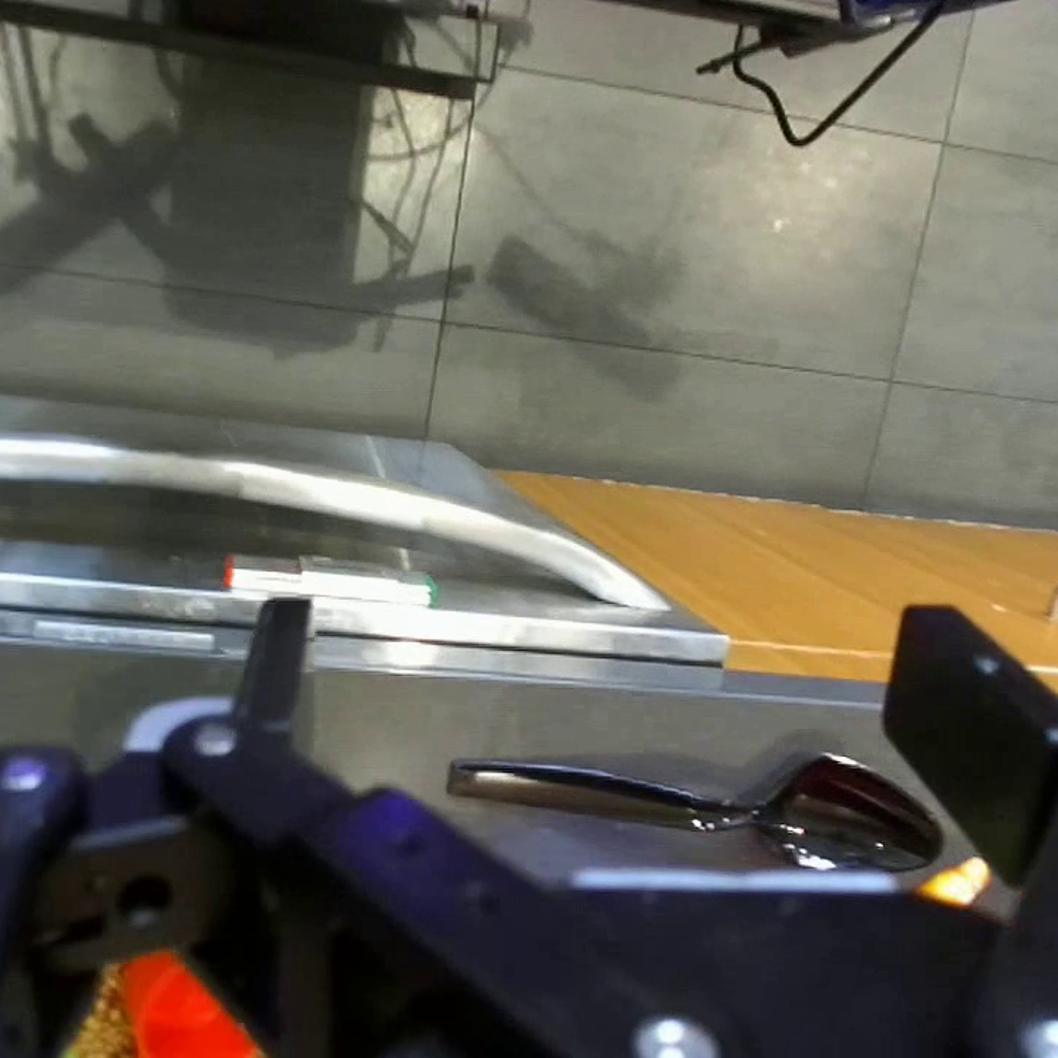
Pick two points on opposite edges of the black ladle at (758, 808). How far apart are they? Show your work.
Actual span ≈ 21.0 cm
Edges: (477, 798), (931, 815)
Span in the image = √((931 - 477)² + (815 - 798)²) = 454 px
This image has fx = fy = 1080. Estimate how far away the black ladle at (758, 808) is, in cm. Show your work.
Depth = focal length · actual span / span in the image = 1080 · 21.0 / 454 = 50.0 cm
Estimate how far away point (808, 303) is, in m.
1.416
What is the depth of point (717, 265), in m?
1.386
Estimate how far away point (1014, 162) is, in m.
1.413
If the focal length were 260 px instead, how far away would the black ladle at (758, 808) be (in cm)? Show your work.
Depth = focal length · actual span / span in the image = 260 · 21.0 / 454 = 12.0 cm
